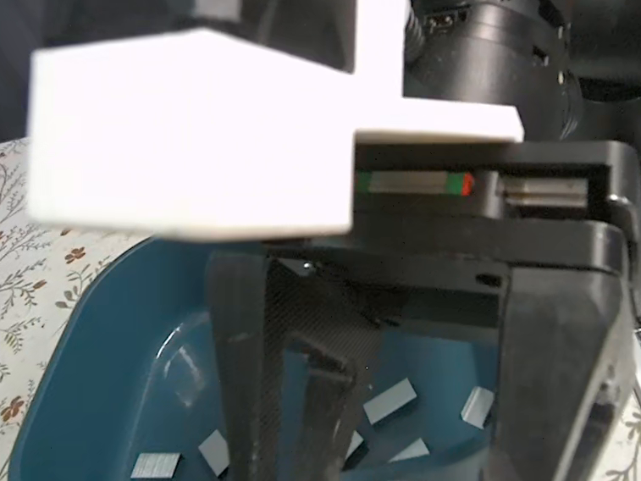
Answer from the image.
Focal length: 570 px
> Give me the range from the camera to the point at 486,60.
139 millimeters
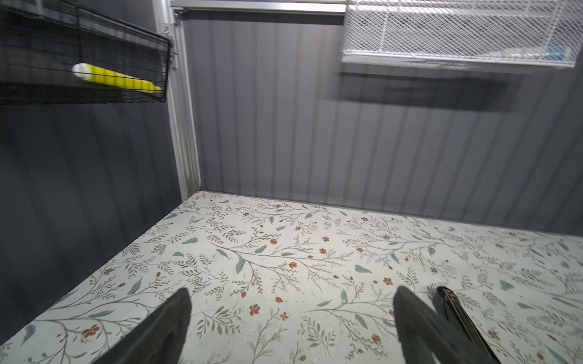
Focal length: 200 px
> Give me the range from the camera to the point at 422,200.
600 millimeters
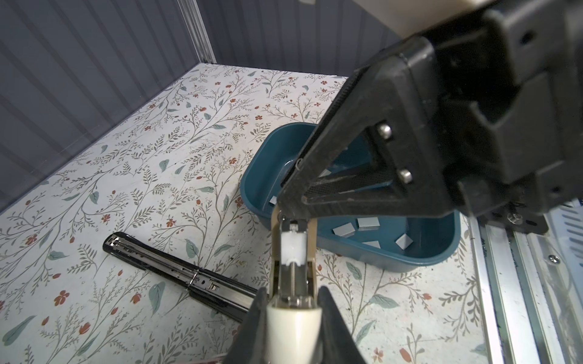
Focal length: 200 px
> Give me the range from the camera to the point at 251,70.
601 millimeters
